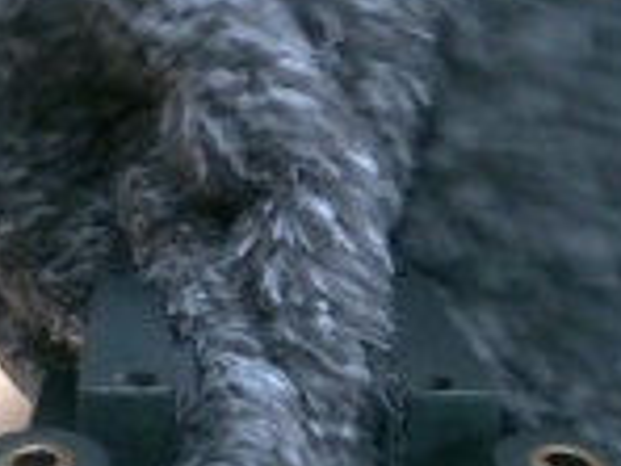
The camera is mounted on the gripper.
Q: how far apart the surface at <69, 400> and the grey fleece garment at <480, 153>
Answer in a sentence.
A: The Euclidean distance from the surface at <69, 400> to the grey fleece garment at <480, 153> measures 61 mm.
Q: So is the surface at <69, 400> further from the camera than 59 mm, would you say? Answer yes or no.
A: Yes.
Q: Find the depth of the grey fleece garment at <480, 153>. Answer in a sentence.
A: The grey fleece garment at <480, 153> lies at roughly 122 mm from the camera.
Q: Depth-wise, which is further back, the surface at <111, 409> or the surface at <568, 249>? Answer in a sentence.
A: In this photo, of the surface at <111, 409> and the surface at <568, 249>, the more distant one is the surface at <568, 249>.
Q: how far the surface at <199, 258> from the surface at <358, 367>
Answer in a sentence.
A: distance from the surface at <199, 258> to the surface at <358, 367> is roughly 21 mm
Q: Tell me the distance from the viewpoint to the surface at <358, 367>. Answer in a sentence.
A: The camera sees the surface at <358, 367> at a depth of 88 mm.
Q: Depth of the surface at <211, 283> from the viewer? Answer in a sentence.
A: The scene depth at the surface at <211, 283> is 95 mm.
